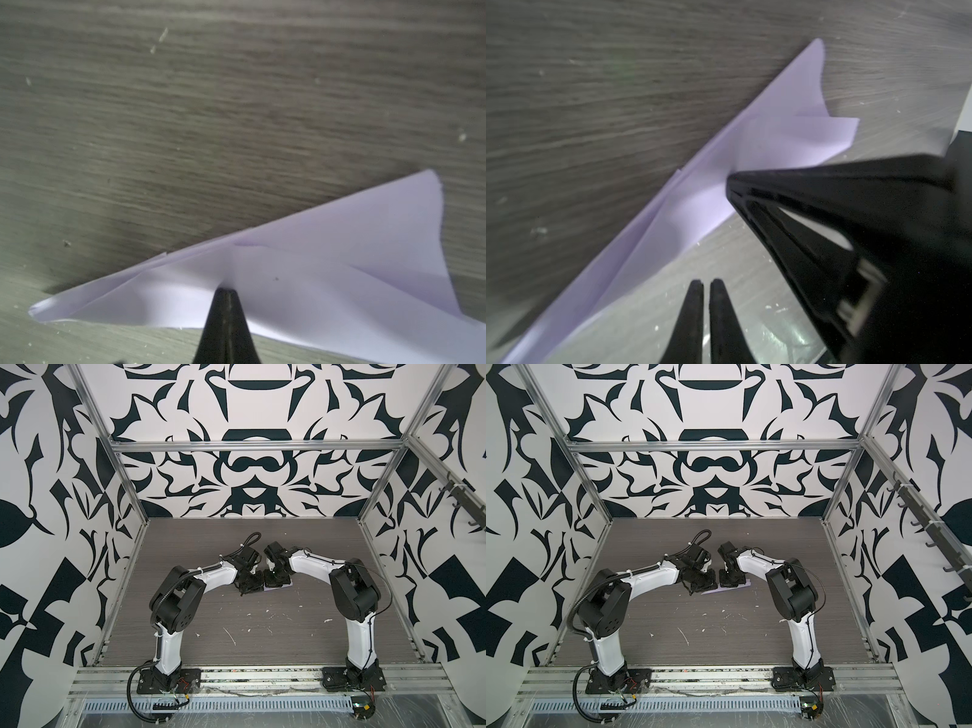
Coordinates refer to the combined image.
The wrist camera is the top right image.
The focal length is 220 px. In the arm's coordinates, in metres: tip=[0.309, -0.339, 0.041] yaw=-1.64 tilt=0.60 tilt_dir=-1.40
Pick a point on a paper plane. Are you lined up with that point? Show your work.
Paper plane: at (689, 208)
Where the gripper would land, going straight down: (675, 259)
Error right in the image ≈ 0.008 m
Error up in the image ≈ 0.026 m
Image right, in the arm's axes = (cos(yaw), sin(yaw)) = (cos(-1.64), sin(-1.64)) = (-0.069, -0.998)
Image up, in the arm's axes = (-sin(yaw), cos(yaw)) = (0.998, -0.069)
Move = error right × image right + error up × image up = 0.008 × (-0.069, -0.998) + 0.026 × (0.998, -0.069) = (0.025, -0.010) m
Goal = tip + move = (0.309, -0.339) + (0.025, -0.010) = (0.334, -0.349) m
Distance to move = √(0.025² + (-0.010)²) = 0.027 m
Lined up (within 0.02 m)? 0.027 ≥ 0.02, so no
